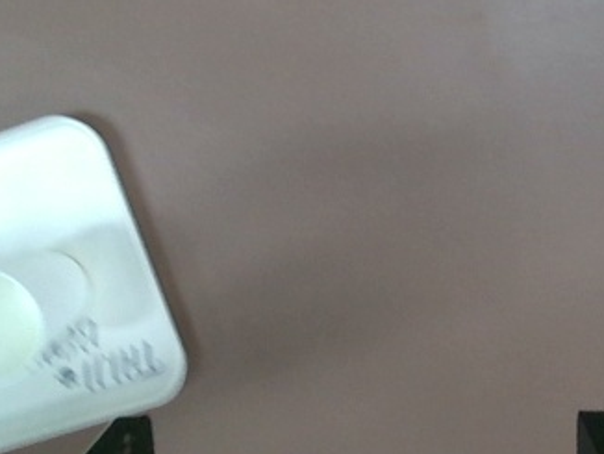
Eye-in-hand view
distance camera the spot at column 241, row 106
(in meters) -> 0.511 meters.
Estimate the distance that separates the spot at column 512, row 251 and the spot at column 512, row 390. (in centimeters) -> 10.4 centimeters.
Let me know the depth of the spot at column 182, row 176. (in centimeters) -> 53.1 centimeters.
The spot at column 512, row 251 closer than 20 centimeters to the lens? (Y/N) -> N.
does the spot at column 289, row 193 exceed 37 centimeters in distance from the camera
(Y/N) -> Y.
